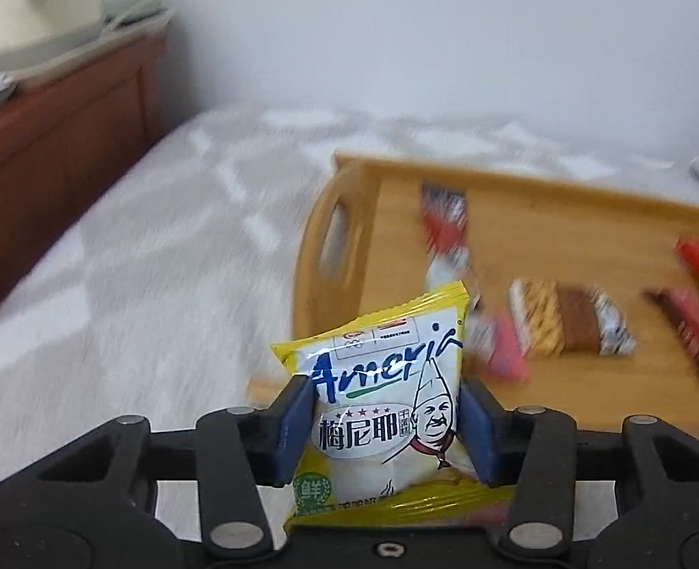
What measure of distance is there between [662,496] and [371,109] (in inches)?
25.79

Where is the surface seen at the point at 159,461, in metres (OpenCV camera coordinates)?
(-0.039, 0.036, 0.095)

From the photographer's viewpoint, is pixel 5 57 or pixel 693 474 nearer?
pixel 693 474

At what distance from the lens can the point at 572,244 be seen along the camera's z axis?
357 mm

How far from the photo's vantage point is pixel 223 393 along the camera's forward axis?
259mm

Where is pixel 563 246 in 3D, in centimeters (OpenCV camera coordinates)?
(15.8, -2.8, 35.4)

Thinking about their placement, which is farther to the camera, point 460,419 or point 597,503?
point 597,503

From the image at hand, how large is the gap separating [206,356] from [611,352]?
0.23 metres

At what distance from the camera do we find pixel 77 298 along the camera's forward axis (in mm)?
326

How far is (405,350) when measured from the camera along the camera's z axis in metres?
0.15

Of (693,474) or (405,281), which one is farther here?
(405,281)

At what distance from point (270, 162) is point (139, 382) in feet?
0.88

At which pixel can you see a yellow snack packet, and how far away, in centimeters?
[386,401], 14.5 centimeters

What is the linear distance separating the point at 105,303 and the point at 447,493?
0.881 feet

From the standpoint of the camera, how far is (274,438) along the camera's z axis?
10.7 cm

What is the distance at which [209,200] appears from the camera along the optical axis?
0.41m

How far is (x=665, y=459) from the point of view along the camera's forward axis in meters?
0.08

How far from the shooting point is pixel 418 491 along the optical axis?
138mm
